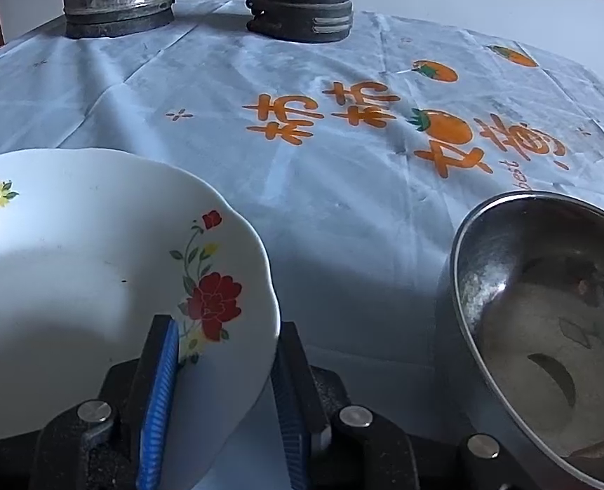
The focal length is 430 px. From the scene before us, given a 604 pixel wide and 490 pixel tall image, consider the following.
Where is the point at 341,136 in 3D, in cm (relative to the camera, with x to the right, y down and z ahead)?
(2.9, -7.6, 30.0)

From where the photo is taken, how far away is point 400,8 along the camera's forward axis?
1542mm

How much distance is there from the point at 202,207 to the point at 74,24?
1.630 feet

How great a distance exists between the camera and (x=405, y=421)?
5.94 inches

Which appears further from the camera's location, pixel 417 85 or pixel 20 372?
pixel 417 85

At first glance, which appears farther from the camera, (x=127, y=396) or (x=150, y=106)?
(x=150, y=106)

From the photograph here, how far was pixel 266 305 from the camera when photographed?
12.1 centimetres

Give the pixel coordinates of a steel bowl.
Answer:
[581, 348]

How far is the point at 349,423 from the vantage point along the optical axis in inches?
3.08

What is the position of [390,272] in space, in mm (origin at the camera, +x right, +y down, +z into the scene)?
(43, 13, 208)

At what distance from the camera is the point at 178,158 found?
0.263 meters

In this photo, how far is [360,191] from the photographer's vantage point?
254mm

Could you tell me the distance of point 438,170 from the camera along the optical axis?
28.0 centimetres

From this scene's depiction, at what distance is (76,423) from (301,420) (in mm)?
43

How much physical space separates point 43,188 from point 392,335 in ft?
0.540

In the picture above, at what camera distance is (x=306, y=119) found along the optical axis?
315mm

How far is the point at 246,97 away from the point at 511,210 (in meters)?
0.246

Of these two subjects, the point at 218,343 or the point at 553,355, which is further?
the point at 553,355
